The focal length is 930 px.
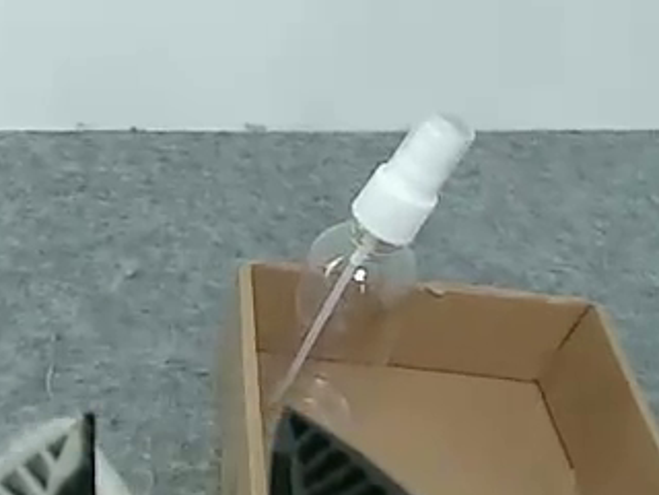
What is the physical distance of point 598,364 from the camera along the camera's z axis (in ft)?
1.141

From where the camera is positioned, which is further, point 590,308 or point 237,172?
point 237,172

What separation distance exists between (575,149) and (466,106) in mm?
62

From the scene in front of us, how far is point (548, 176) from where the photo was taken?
1.594 feet

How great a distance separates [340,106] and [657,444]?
0.250m

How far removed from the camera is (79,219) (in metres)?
0.383

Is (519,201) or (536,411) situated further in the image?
(519,201)

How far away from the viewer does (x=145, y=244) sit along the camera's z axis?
15.02 inches

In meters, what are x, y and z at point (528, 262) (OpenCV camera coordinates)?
(0.088, 0.007, 0.434)

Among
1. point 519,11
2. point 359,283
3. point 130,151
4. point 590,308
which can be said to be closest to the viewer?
point 359,283

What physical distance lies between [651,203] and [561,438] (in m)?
0.170

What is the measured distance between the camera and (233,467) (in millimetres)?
300

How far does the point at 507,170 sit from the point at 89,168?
0.209 metres

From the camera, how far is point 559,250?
44.4cm

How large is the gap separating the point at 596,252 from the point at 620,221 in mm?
31

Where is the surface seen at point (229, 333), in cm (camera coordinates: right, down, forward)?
(-3.7, 3.1, 34.0)

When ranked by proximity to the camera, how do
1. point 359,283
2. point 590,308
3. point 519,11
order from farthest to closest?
1. point 519,11
2. point 590,308
3. point 359,283

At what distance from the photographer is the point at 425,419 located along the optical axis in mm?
353

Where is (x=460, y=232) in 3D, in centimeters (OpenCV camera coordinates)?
(5.9, -0.7, 43.9)

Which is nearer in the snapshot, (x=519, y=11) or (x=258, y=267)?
(x=258, y=267)

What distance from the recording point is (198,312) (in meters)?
0.363

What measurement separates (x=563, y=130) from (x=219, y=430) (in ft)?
0.921

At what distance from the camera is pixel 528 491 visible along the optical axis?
0.342m
